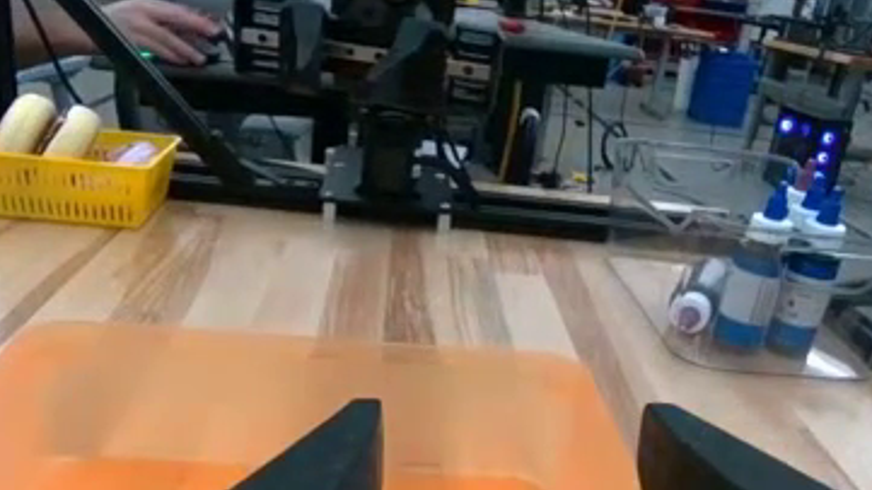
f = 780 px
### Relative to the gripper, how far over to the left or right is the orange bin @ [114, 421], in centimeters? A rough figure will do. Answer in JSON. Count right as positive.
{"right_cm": -16}

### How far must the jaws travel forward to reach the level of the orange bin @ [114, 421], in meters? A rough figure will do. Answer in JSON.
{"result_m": 0.23}

